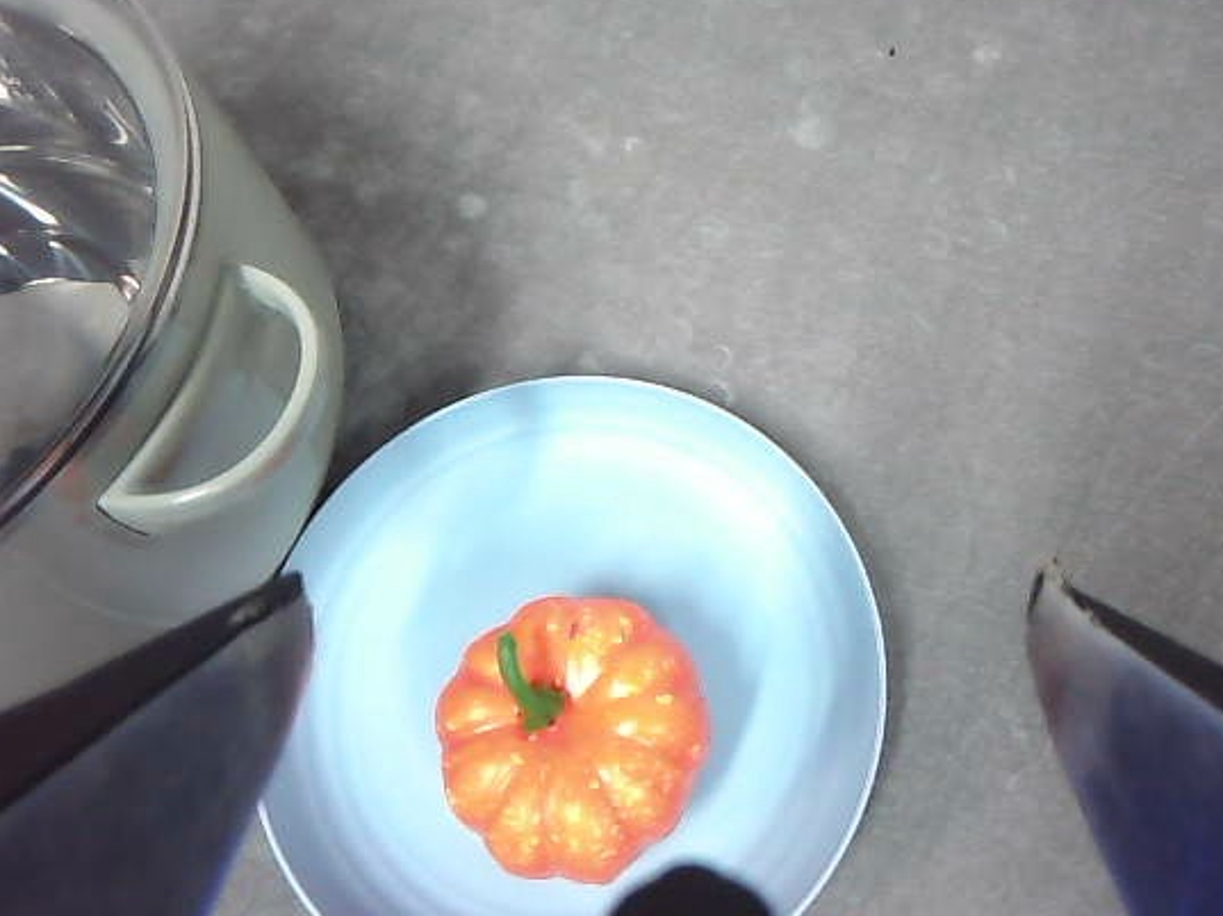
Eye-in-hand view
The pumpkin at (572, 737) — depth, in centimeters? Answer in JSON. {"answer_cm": 28.5}
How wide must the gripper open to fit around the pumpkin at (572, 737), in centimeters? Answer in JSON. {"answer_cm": 7.5}
